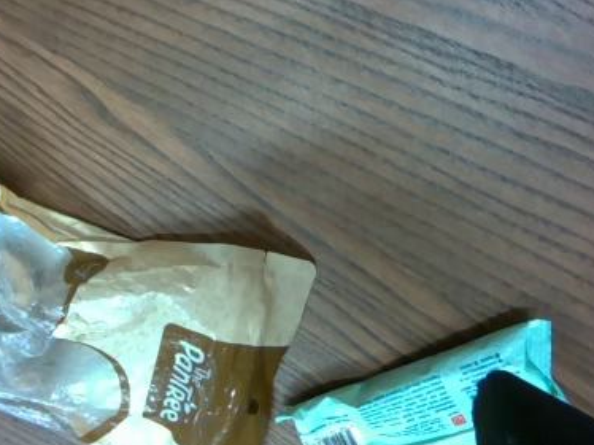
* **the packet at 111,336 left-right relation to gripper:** left
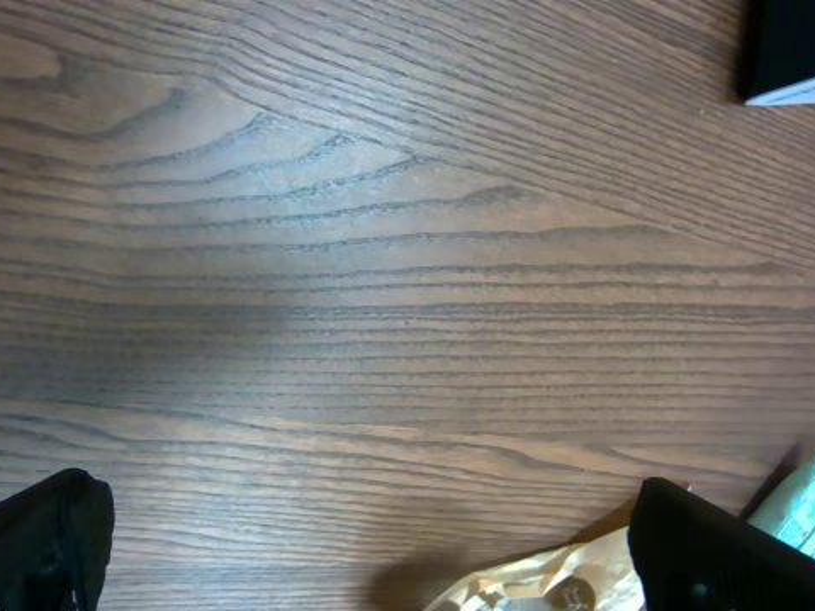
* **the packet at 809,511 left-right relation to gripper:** right
